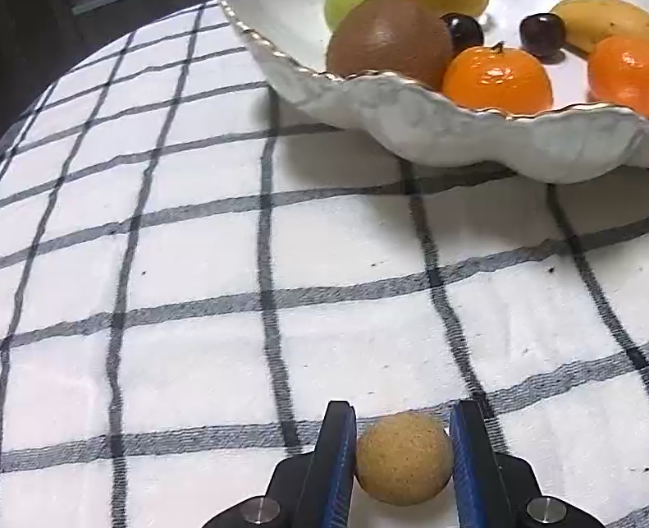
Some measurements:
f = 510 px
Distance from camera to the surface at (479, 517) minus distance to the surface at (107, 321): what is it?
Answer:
around -11.6 cm
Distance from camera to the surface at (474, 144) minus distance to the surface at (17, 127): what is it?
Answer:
around -16.1 cm
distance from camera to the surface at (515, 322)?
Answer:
around 16.1 cm
